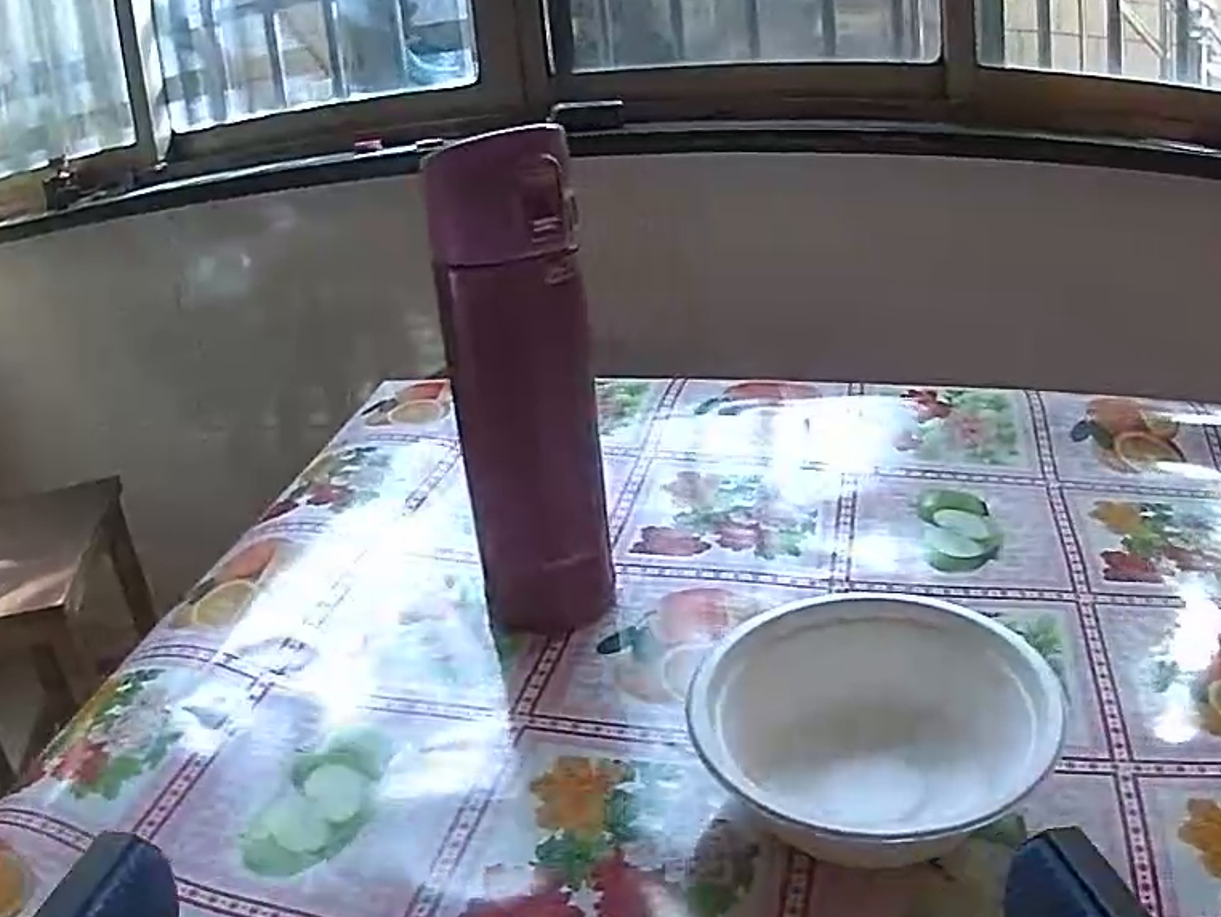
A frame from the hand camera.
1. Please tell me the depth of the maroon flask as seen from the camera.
Approximately 359 millimetres.
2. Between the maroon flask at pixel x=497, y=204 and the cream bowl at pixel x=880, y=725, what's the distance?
Approximately 247 millimetres.
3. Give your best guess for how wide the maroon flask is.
Approximately 60 millimetres.
